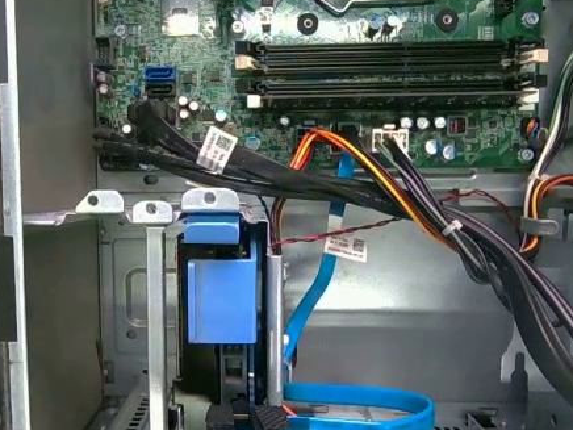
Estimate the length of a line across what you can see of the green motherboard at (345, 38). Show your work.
Real size ≈ 23.8 cm
Edge pixels: (97, 38), (540, 38)
Apparent size = 540 − 97 = 443 px
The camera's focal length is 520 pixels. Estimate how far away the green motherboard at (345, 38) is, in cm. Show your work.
Distance = focal length × real size ÷ apparent size = 520 × 23.8 ÷ 443 = 27.9 cm
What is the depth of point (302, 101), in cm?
27.2
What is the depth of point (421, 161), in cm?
28.7
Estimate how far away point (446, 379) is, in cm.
31.5
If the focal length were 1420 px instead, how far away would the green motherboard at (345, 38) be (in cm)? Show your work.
Distance = focal length × real size ÷ apparent size = 1420 × 23.8 ÷ 443 = 76.3 cm
